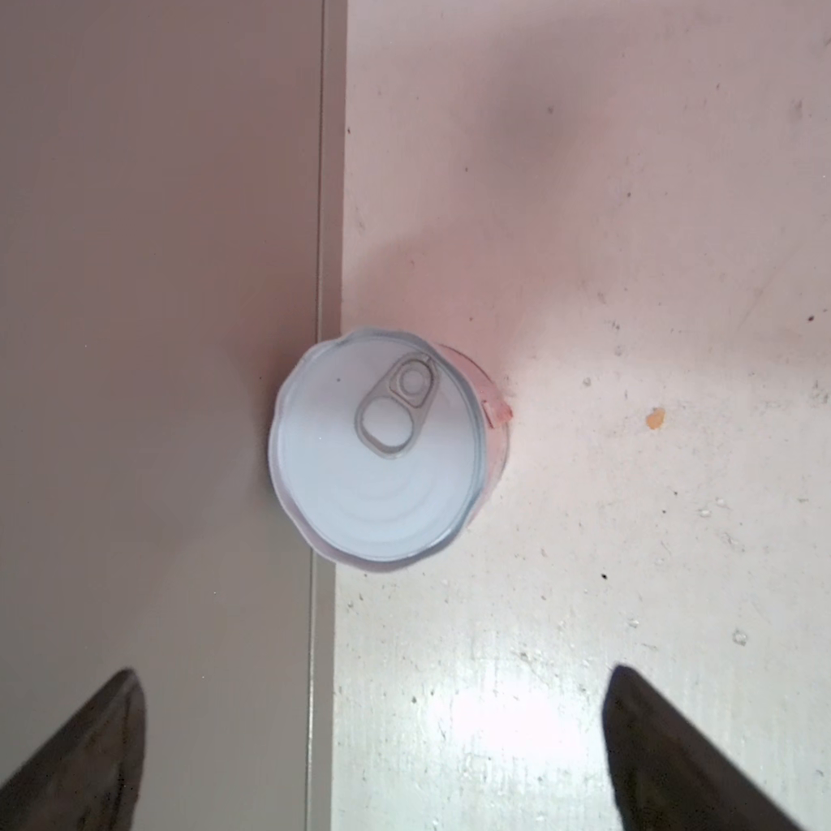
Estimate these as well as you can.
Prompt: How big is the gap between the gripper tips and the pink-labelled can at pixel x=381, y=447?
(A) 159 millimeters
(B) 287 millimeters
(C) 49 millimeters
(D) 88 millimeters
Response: D

